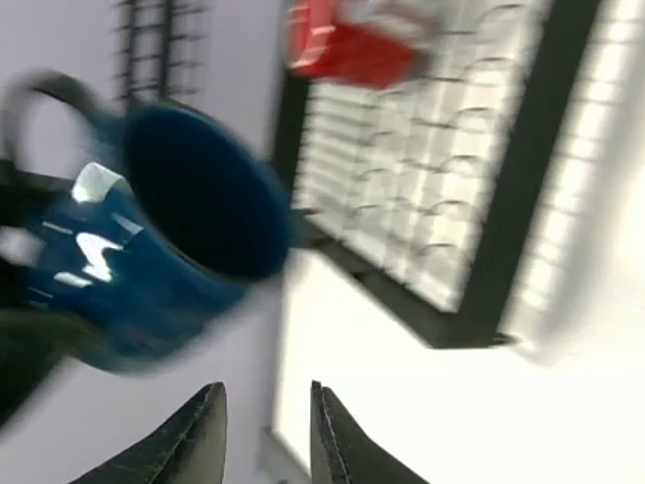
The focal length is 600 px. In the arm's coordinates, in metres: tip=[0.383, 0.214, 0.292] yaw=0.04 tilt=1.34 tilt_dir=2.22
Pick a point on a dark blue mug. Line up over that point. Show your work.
Dark blue mug: pixel (189, 219)
Spot straight below the gripper: right of the picture
Gap right in the picture: about -0.115 m
Gap up in the picture: about 0.069 m
Picture right, in the arm's axes = (cos(yaw), sin(yaw)) = (cos(0.04), sin(0.04)) = (0.999, 0.040)
Picture up, in the arm's axes = (-sin(yaw), cos(yaw)) = (-0.040, 0.999)
Move = gap right * picture right + gap up * picture up = -0.115 * (0.999, 0.040) + 0.069 * (-0.040, 0.999) = (-0.118, 0.064) m
New position = tip + move = (0.383, 0.214) + (-0.118, 0.064) = (0.265, 0.278) m
Length of the move = sqrt((-0.118)^2 + 0.064^2) = 0.134 m
Lined up before the move (within 0.02 m)? 0.134 >= 0.02, so no
